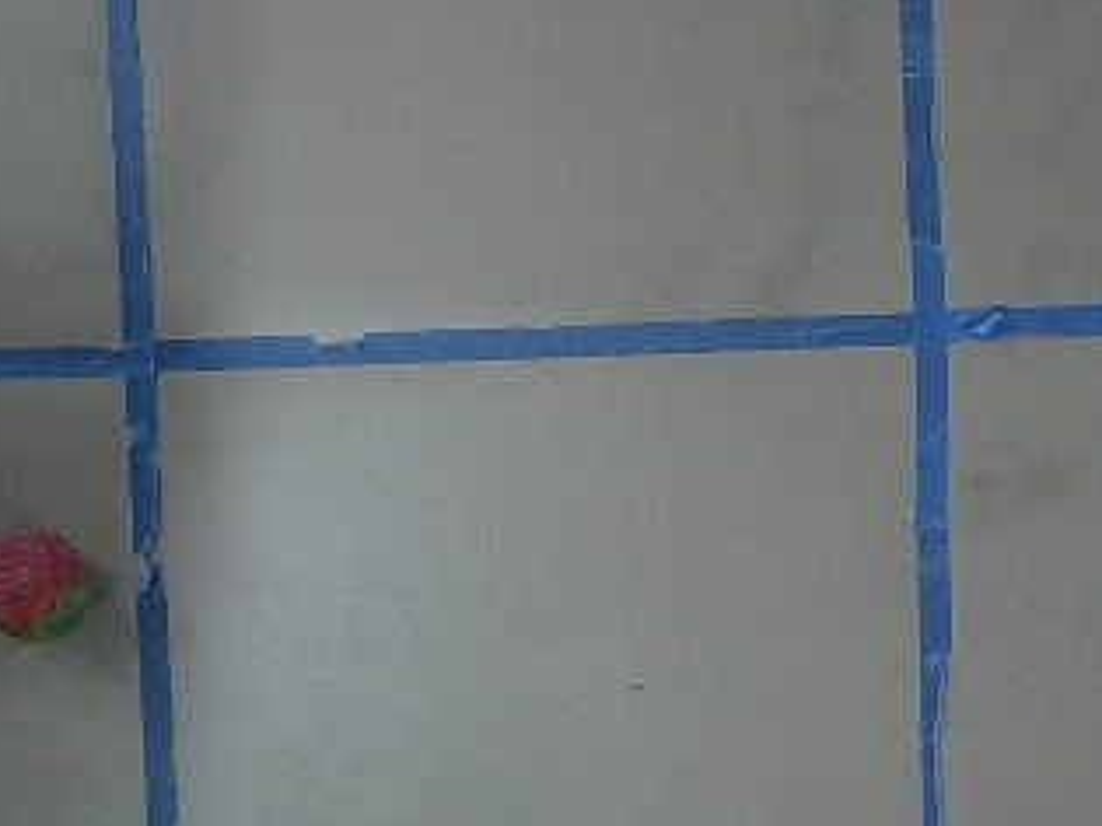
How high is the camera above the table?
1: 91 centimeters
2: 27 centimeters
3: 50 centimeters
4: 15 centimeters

3

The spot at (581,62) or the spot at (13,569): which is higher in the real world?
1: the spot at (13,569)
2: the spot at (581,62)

1

